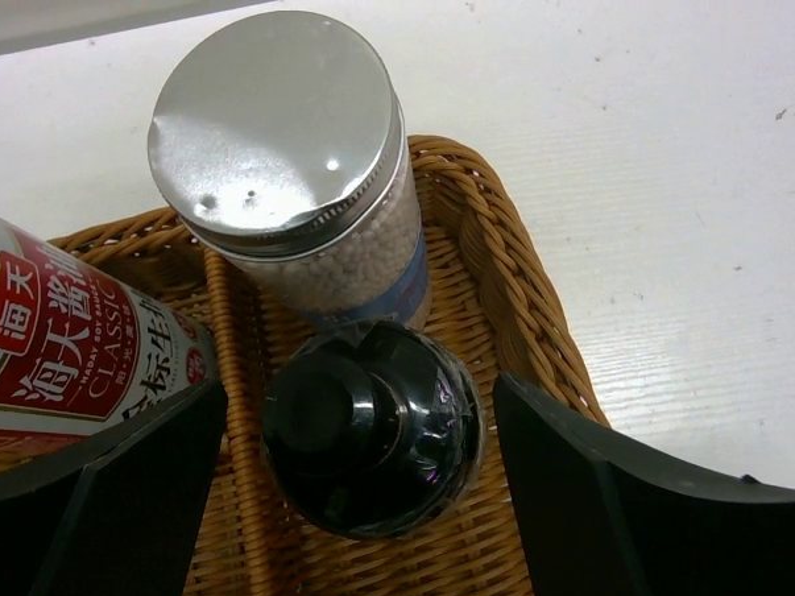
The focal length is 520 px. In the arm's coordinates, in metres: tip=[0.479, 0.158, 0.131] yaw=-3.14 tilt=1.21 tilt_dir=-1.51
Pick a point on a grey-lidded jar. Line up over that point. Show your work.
Grey-lidded jar: at (277, 148)
Where the gripper would land: (358, 388)
Gap right in the picture ~ -0.007 m
Gap up in the picture ~ 0.041 m
Picture right, in the arm's axes = (cos(yaw), sin(yaw)) = (cos(-3.14), sin(-3.14)) = (-1.000, -0.002)
Picture up, in the arm's axes = (-sin(yaw), cos(yaw)) = (0.002, -1.000)
Move = gap right * picture right + gap up * picture up = -0.007 * (-1.000, -0.002) + 0.041 * (0.002, -1.000) = (0.007, -0.041) m
Goal = tip + move = (0.479, 0.158) + (0.007, -0.041) = (0.486, 0.117) m
Length of the move = sqrt(0.007**2 + (-0.041)**2) = 0.042 m
Lined up already (within 0.02 m)? 0.042 >= 0.02, so no
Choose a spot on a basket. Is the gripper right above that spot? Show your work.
Basket: at (269, 572)
Where the gripper would land: (358, 388)
Gap right in the picture ~ -0.040 m
Gap up in the picture ~ -0.054 m
Picture right, in the arm's axes = (cos(yaw), sin(yaw)) = (cos(-3.14), sin(-3.14)) = (-1.000, -0.002)
Picture up, in the arm's axes = (-sin(yaw), cos(yaw)) = (0.002, -1.000)
Move = gap right * picture right + gap up * picture up = -0.040 * (-1.000, -0.002) + (-0.054) * (0.002, -1.000) = (0.040, 0.054) m
Goal = tip + move = (0.479, 0.158) + (0.040, 0.054) = (0.519, 0.212) m
Length of the move = sqrt(0.040**2 + 0.054**2) = 0.067 m
Lined up (within 0.02 m)? 0.067 >= 0.02, so no
